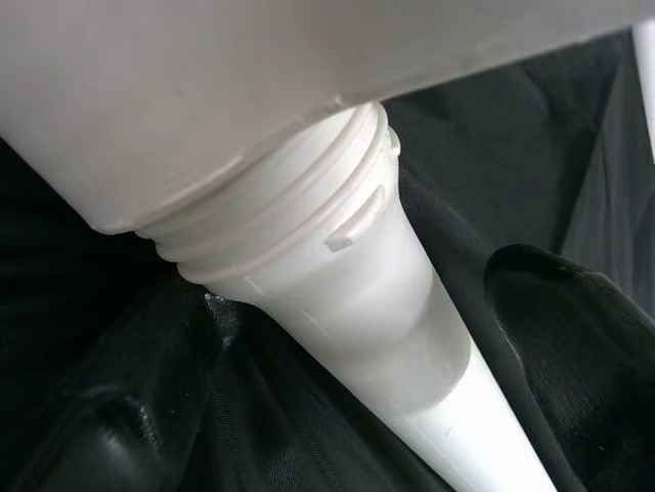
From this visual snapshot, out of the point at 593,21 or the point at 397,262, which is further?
the point at 593,21

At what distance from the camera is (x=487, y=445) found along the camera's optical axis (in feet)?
0.35

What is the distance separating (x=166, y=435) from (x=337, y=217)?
4.1 cm

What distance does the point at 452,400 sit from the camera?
9.5 centimetres

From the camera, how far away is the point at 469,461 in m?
0.11

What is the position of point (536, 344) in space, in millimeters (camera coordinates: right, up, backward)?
(36, -18, -74)

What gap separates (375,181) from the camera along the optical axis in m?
0.07

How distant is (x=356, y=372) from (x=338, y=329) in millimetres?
14

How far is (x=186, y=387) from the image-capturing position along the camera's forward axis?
2.57 inches

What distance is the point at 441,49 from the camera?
3.06 inches

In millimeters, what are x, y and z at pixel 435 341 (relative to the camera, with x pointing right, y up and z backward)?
(22, -21, -89)

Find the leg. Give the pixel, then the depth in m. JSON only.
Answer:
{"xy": [409, 339], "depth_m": 0.085}

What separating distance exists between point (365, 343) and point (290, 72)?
0.05 m

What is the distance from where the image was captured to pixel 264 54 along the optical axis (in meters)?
0.07

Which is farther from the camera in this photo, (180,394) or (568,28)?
(568,28)

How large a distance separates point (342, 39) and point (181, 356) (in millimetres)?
60

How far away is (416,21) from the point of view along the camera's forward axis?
76 millimetres
